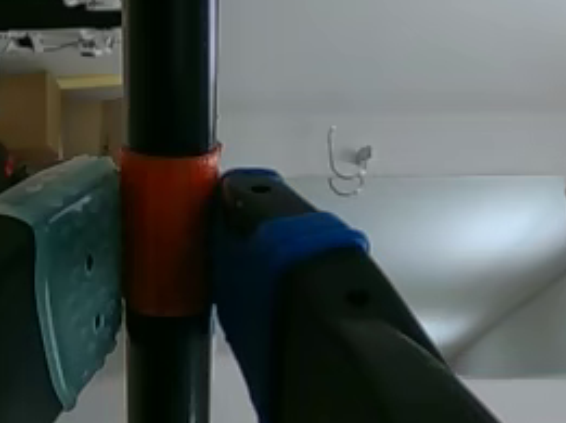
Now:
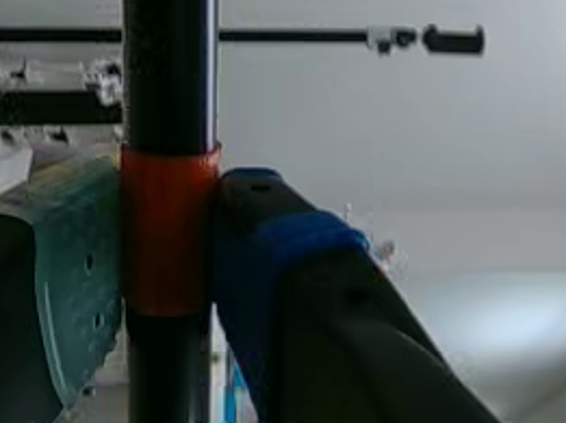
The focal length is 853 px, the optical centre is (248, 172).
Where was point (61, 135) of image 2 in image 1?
[26, 41]
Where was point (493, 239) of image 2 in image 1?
[471, 143]
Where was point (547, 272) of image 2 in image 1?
[525, 175]
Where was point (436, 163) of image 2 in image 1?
[414, 66]
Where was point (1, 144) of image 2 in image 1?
out of view
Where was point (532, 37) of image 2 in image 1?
out of view
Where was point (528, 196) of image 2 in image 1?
[506, 98]
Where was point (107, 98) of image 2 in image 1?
out of view
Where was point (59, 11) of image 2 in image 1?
out of view
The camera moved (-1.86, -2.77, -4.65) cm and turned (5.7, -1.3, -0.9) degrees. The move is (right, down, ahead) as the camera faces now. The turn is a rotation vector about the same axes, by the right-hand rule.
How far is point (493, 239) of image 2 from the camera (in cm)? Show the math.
Same point in image 1: (471, 143)
Lens distortion: small
With the camera's turn undone = (471, 143) rotated by (-5.7, 1.3, 0.9) degrees = (492, 232)
Disparity in y = 232 − 239 = -7 px, too small to triangulate
Depth by eye ≈ 263.2 cm
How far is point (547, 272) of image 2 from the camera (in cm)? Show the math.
Same point in image 1: (525, 175)
Lens distortion: small
With the camera's turn undone = (525, 175) rotated by (-5.7, 1.3, 0.9) degrees = (547, 265)
Disparity in y = 265 − 272 = -7 px, too small to triangulate
Depth by eye ≈ 256.6 cm
